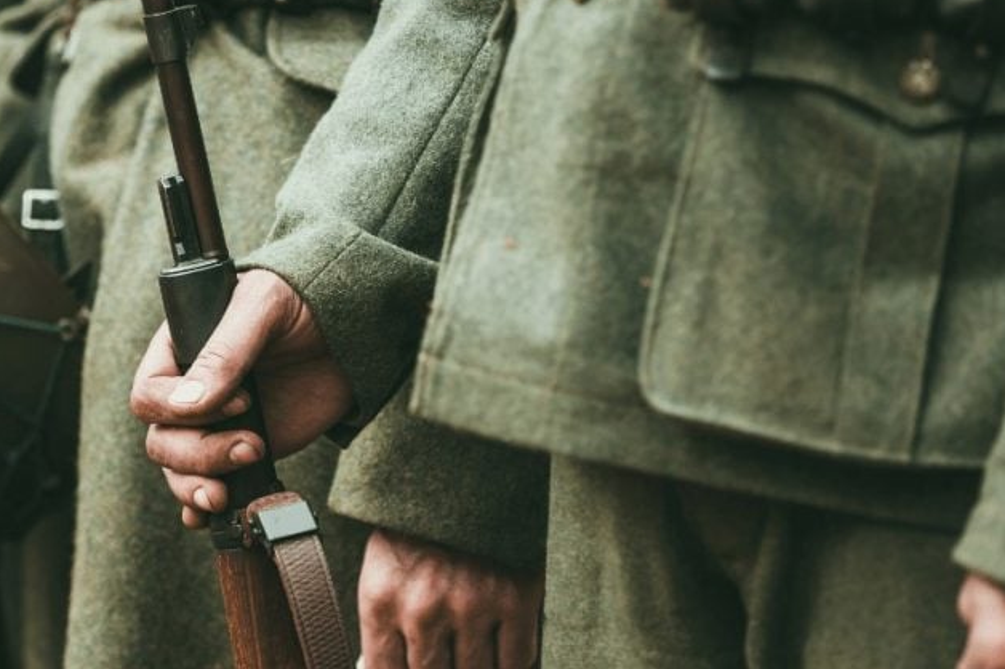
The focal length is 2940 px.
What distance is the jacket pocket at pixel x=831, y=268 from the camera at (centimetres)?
145.6 centimetres
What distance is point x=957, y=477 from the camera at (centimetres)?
145.4 centimetres
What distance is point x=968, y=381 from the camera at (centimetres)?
143.5 centimetres
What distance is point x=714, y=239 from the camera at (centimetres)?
147.6 centimetres
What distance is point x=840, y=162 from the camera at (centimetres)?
145.4 centimetres
